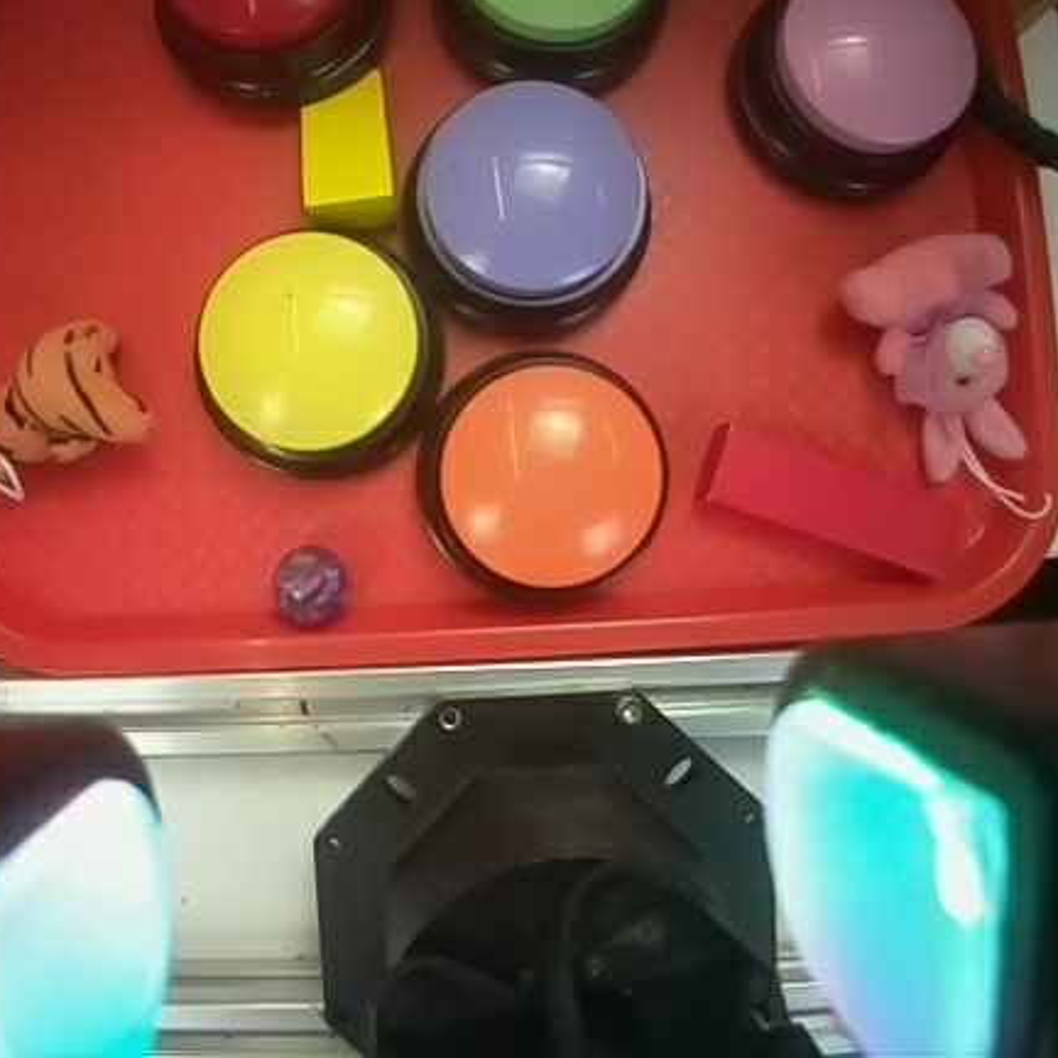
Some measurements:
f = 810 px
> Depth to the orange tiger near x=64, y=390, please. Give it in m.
Approximately 0.246 metres.
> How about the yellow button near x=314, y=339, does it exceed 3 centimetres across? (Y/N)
Y.
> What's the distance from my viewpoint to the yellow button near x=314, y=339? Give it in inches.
Approximately 10.0 inches.
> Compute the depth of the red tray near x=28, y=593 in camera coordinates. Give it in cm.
Approximately 28.3 centimetres.
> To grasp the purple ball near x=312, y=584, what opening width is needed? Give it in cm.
Approximately 2.4 centimetres.
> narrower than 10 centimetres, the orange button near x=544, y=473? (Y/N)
Y.
